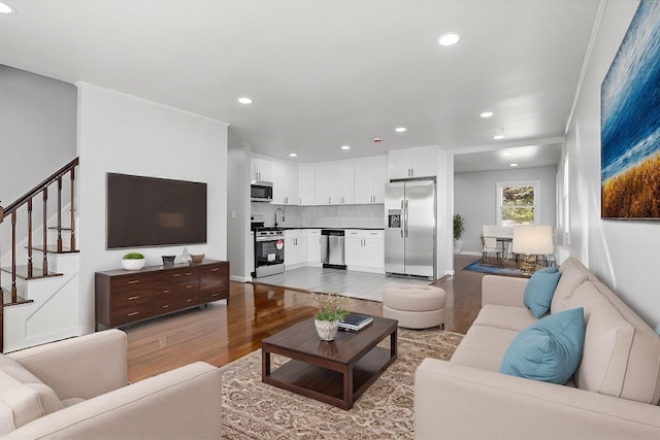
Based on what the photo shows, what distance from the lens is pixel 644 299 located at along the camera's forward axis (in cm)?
150

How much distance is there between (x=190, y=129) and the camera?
14.6 ft

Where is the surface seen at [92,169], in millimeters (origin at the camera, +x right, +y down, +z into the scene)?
(-2478, -527, 3545)

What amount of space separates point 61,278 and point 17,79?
273 centimetres

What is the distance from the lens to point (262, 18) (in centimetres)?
237

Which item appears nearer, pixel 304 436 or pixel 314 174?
pixel 304 436

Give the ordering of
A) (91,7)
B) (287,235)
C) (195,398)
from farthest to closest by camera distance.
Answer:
(287,235) → (91,7) → (195,398)

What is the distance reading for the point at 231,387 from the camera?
2.32 metres

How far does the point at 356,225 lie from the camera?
27.1ft

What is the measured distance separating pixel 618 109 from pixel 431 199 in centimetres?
456

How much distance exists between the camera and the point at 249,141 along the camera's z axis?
6.10 m

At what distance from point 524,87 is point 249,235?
4781 mm

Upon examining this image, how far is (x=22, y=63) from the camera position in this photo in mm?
3076

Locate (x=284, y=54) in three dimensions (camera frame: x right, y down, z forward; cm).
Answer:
(-39, -141, 289)

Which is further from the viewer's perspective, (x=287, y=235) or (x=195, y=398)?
(x=287, y=235)

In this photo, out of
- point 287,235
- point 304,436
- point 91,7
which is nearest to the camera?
point 304,436

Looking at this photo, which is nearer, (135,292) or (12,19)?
(12,19)

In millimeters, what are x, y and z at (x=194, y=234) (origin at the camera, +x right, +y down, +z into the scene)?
(-1795, 191, 4500)

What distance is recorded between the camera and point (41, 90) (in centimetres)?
443

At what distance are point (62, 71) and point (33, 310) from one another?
2.27 meters

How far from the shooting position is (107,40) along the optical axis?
8.80 feet

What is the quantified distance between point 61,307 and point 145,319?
2.61ft

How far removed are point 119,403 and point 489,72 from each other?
364 centimetres
